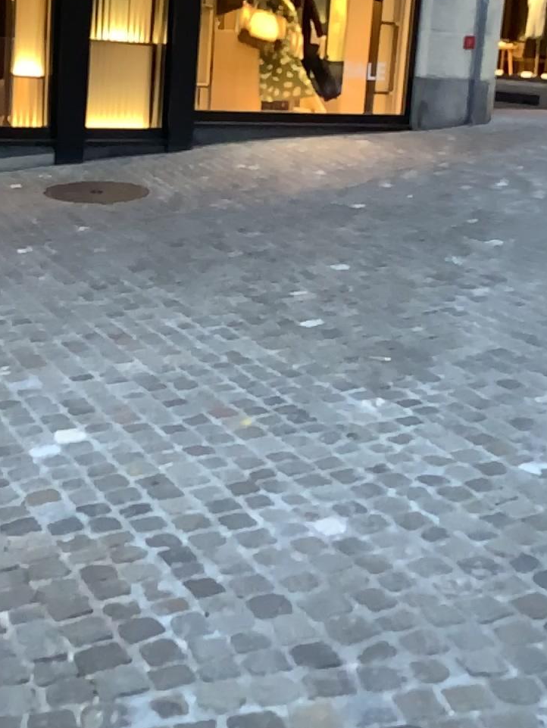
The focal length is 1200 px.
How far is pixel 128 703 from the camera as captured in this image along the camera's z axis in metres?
2.41

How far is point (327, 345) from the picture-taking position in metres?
4.69

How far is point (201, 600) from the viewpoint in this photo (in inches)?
110

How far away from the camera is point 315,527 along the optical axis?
314 cm

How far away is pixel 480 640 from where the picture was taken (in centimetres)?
261

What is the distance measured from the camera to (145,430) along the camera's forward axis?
3858mm
